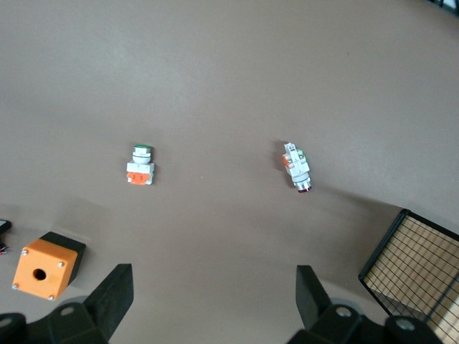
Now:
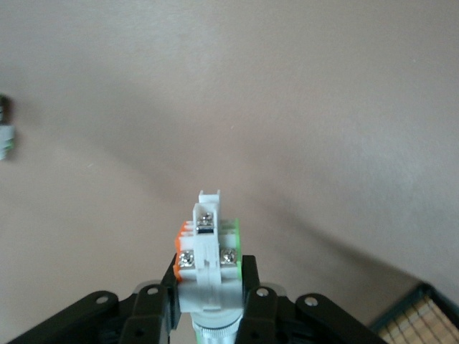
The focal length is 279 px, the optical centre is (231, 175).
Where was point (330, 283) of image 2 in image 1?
[352, 221]
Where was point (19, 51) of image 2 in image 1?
[159, 122]
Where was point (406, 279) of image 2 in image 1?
[393, 209]
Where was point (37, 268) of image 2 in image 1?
[171, 251]
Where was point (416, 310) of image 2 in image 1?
[404, 225]
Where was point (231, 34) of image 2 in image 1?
[273, 93]
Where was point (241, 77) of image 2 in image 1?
[281, 114]
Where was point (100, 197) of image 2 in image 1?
[209, 196]
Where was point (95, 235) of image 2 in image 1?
[207, 221]
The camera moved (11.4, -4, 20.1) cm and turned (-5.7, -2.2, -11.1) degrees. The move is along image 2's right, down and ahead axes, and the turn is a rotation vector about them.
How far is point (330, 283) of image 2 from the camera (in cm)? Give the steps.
In image 1: (352, 221)
Lens distortion: small
With the camera's turn undone = (352, 221) rotated by (5.7, 2.2, 11.1) degrees = (354, 217)
Shift in y = 217 − 283 = -66 px
Pixels from centre = 217 − 175 = 42 px
Depth = (focal length × move down − pixels from centre × move ahead) / shift = (279 × (-4) − 42 × 20.1) / (-66) = (-1116 − 844.2) / (-66) = -1960.2 / (-66) = 29.7 cm
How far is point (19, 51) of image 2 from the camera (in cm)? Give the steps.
In image 1: (159, 122)
Lens distortion: small
With the camera's turn undone = (159, 122) rotated by (5.7, 2.2, 11.1) degrees = (183, 81)
Shift in x = 183 − 19 = 164 px
Pixels from centre = 183 − 231 = -48 px
Depth = (focal length × move right − pixels from centre × move ahead) / shift = (279 × 11.4 − (-48) × 20.1) / 164 = (3180.6 − (-964.8)) / 164 = 4145.4 / 164 = 25.3 cm
